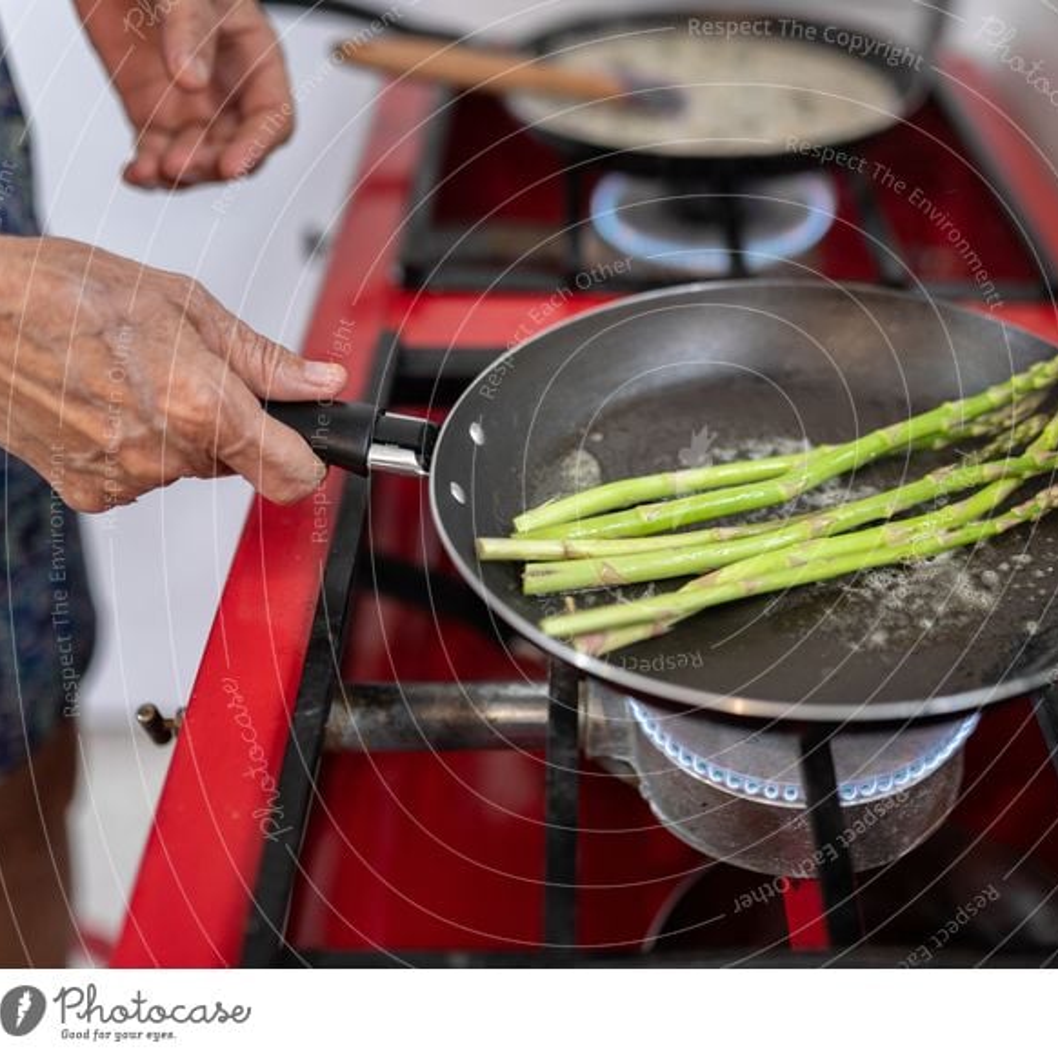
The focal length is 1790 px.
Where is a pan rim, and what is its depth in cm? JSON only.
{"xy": [768, 704], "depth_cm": 59.6}
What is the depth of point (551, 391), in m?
0.774
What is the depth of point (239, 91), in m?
0.869
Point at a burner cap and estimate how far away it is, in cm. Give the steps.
Position in the image: (778, 755)
Opposite edges: (640, 729), (957, 751)
Apparent size = sqrt((957 - 640)^2 + (751 - 729)^2) = 318 px
True size: about 11.7 cm
Distance = focal length * true size / apparent size = 1790 * 11.7 / 318 = 65.9 cm
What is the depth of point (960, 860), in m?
0.704
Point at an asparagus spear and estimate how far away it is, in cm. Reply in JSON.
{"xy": [813, 528], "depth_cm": 70.1}
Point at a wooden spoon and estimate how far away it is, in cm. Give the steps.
Position in the image: (500, 71)
Opposite edges: (337, 49), (678, 100)
Apparent size = sqrt((678 - 337)^2 + (100 - 49)^2) = 345 px
True size: about 18.1 cm
Distance = focal length * true size / apparent size = 1790 * 18.1 / 345 = 93.9 cm
